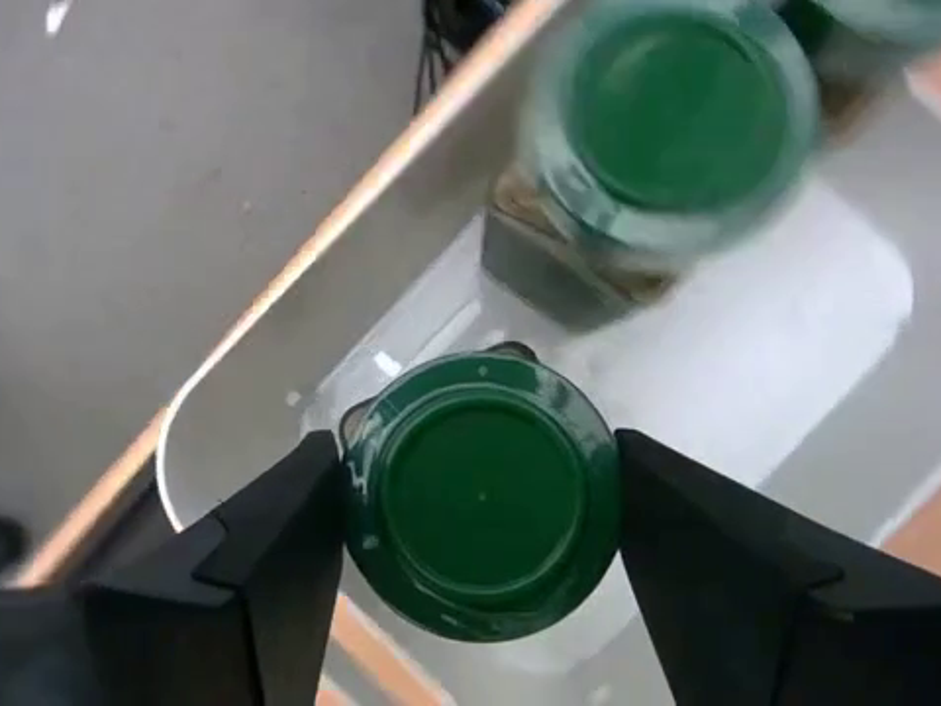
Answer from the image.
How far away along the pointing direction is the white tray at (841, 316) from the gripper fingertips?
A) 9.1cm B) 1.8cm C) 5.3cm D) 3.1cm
A
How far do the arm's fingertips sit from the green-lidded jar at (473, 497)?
1.8cm
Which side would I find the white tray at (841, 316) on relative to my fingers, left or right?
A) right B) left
A
